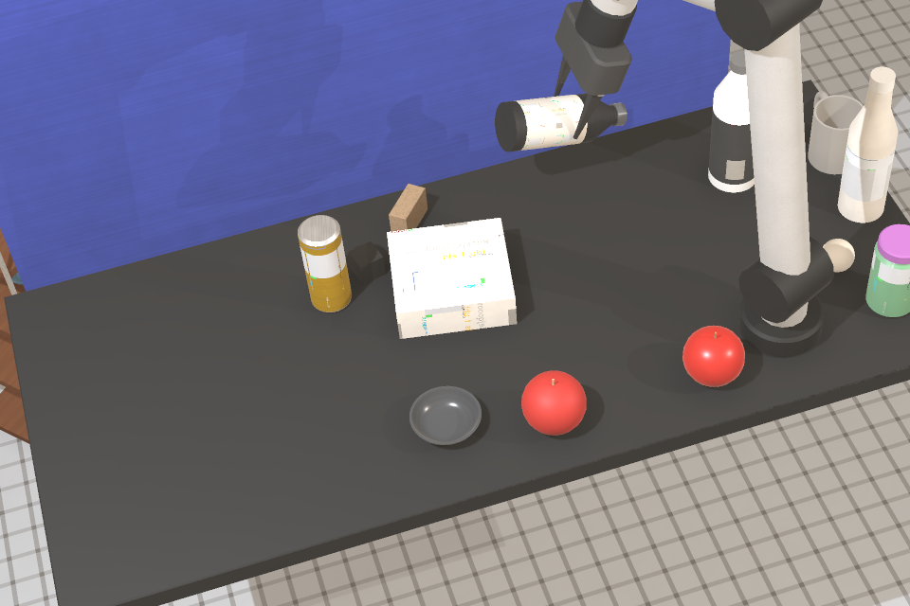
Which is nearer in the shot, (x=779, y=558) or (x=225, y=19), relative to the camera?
(x=225, y=19)

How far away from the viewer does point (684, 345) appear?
2012 mm

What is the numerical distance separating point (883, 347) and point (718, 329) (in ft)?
0.711

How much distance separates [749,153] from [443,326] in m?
0.467

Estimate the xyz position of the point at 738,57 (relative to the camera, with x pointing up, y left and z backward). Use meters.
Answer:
(0.310, -0.358, -2.097)

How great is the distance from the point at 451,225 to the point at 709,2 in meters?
0.507

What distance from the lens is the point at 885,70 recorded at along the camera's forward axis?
2.029m

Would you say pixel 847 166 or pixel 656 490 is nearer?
pixel 847 166

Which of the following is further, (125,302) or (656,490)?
(656,490)

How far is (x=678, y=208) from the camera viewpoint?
2219 millimetres

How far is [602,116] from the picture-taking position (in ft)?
7.146

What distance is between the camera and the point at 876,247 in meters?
2.022

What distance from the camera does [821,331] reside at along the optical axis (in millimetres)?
2058

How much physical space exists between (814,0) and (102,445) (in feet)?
3.234

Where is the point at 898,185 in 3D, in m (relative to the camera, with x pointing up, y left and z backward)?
(0.243, -0.912, -3.425)

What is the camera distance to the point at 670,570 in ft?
9.422

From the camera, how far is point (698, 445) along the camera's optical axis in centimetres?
303.7
